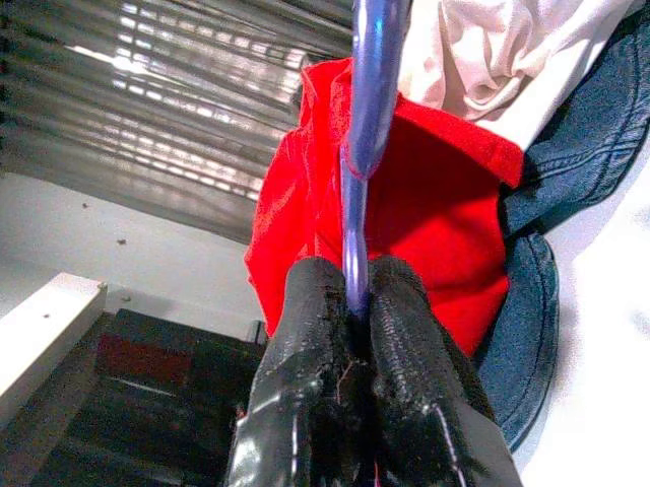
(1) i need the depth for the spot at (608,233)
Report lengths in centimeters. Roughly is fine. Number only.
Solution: 18
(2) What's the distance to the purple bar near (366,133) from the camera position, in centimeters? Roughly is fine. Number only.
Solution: 6
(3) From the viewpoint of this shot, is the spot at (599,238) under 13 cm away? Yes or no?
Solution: No.
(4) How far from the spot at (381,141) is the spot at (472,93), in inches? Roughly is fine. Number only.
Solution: 9
